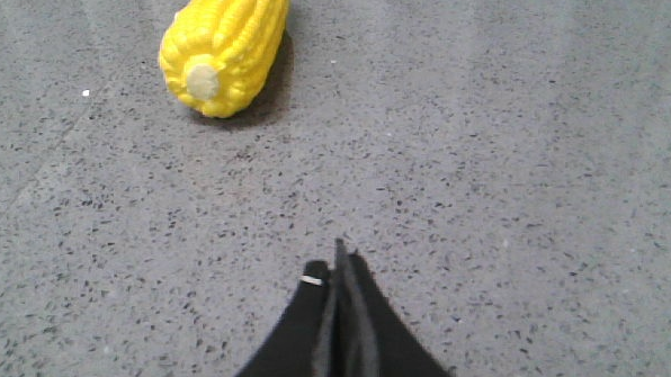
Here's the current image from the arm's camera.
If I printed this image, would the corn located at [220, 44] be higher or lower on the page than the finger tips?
higher
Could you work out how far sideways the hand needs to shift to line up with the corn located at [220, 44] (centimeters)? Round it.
left 5 cm
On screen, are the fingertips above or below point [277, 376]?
above
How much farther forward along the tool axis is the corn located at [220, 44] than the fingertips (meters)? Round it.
about 0.14 m
